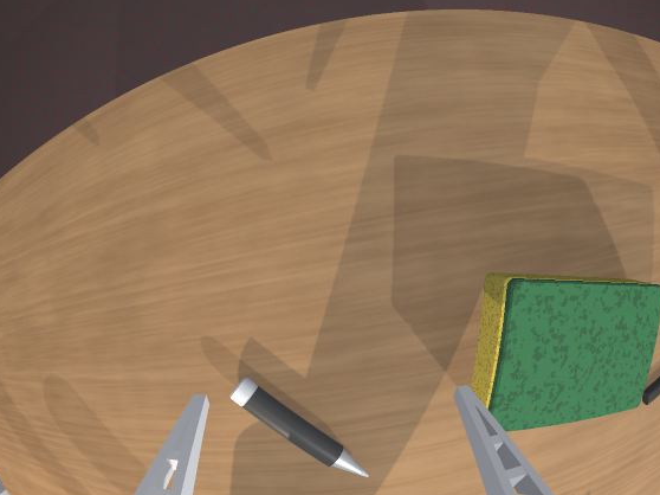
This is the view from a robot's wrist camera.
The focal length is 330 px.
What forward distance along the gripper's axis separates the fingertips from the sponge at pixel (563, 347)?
0.5 in
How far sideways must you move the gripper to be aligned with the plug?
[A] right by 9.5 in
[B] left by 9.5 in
[A] right by 9.5 in
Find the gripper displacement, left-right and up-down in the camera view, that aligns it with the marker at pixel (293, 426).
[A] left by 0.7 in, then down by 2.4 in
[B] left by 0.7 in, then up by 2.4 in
[A] left by 0.7 in, then down by 2.4 in
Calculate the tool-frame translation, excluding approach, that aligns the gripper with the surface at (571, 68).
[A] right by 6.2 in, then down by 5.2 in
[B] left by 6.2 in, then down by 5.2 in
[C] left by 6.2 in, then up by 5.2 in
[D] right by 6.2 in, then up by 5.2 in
[D] right by 6.2 in, then up by 5.2 in
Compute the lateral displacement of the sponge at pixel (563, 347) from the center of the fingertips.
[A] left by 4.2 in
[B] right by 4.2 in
[B] right by 4.2 in
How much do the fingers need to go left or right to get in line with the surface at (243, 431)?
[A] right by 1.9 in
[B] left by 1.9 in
[B] left by 1.9 in
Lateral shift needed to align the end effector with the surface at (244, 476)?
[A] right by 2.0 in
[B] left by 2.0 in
[B] left by 2.0 in
